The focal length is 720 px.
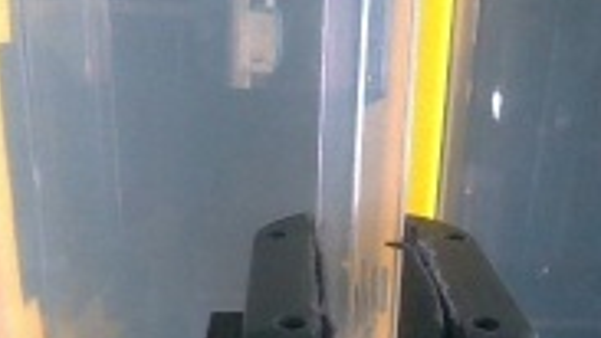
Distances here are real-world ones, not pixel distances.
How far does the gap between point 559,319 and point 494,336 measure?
4.06 inches

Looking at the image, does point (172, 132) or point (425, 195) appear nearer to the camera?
point (425, 195)

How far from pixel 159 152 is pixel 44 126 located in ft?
0.093

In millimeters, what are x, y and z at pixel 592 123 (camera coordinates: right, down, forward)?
(64, -10, 159)

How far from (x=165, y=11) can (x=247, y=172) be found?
0.040 m

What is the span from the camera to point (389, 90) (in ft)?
0.330

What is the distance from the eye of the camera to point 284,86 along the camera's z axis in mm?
166

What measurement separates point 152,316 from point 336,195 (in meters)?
0.092

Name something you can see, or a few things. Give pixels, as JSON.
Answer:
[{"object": "clear drawer", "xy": [149, 175]}]

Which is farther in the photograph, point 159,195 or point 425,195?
point 159,195

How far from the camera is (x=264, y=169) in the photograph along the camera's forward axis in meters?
0.168

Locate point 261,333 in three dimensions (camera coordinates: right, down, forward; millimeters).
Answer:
(-4, 18, 78)

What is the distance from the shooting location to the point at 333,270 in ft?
0.350

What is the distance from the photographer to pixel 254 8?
162 millimetres

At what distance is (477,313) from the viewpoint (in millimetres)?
81

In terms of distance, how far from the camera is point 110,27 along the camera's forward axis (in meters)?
0.168

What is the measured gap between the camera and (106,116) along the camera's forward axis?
0.562ft
